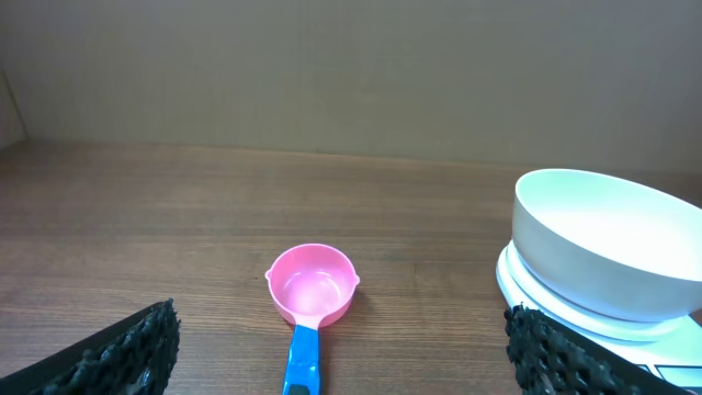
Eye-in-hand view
Question: Where should a text box go to avoid covering the scale at (x=659, y=346), left or right?
Answer: Left.

Question: If you stood where the camera is, facing the same way, which way, left or right, would you turn your head to look straight at the scale at (x=659, y=346)?
Answer: Right.

